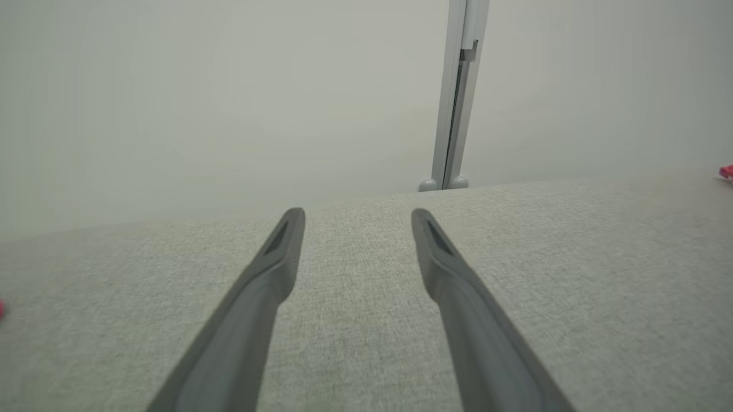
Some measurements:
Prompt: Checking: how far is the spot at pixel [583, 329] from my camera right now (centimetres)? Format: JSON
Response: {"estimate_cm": 13.3}

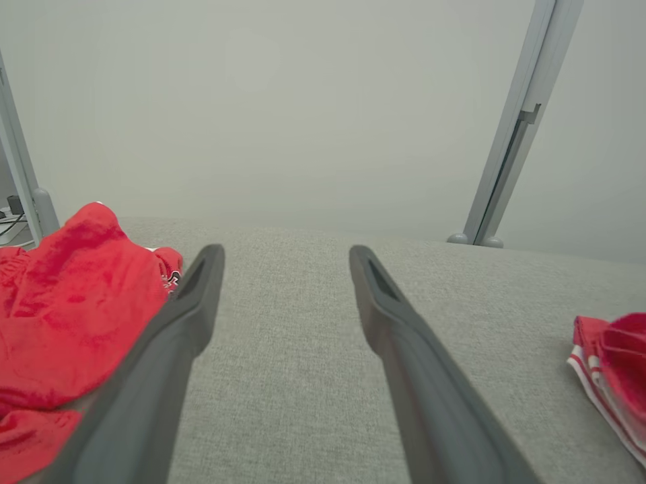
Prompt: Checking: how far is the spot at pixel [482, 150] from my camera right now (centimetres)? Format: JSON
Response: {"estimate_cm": 63.4}

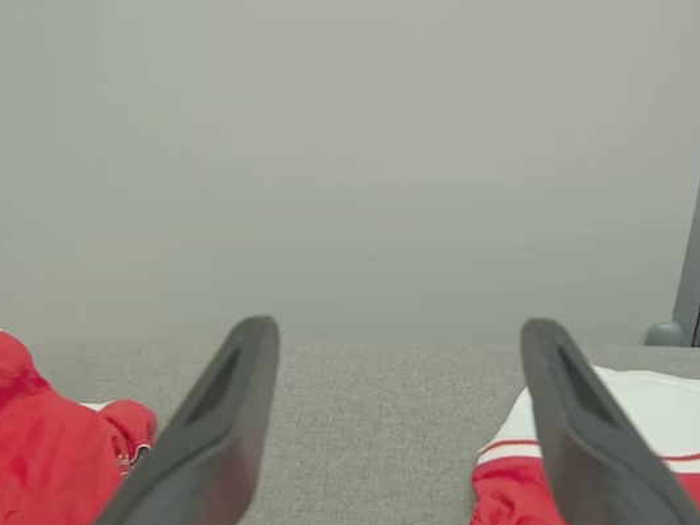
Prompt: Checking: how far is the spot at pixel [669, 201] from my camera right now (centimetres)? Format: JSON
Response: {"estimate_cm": 65.6}

